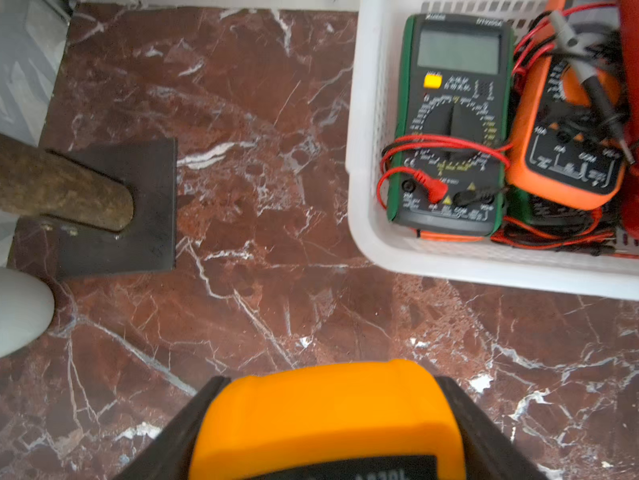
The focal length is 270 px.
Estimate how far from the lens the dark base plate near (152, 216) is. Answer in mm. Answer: About 316 mm.
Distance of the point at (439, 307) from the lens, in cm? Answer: About 26.3 cm.
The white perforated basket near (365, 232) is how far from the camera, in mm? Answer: About 177 mm.
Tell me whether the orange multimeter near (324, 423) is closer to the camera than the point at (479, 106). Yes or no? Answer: Yes.
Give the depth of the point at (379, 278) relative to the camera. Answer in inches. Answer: About 10.8 in.
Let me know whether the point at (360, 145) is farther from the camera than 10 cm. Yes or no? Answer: Yes.
